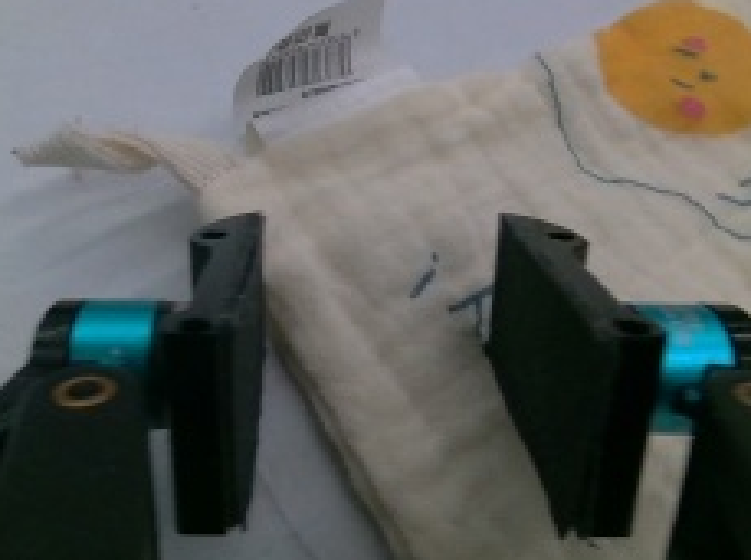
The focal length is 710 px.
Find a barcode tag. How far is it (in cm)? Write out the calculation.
Location: (329, 60)
Endpoints: (234, 110), (382, 40)
Span in pixels = √((382 - 234)² + (110 - 40)²) = 164 px
Real span ≈ 2.8 cm
Depth = focal length × real span / span in pixels = 710 × 2.8 / 164 = 12.1 cm
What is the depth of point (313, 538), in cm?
9.9
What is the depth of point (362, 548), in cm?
9.8
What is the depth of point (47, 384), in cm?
6.6
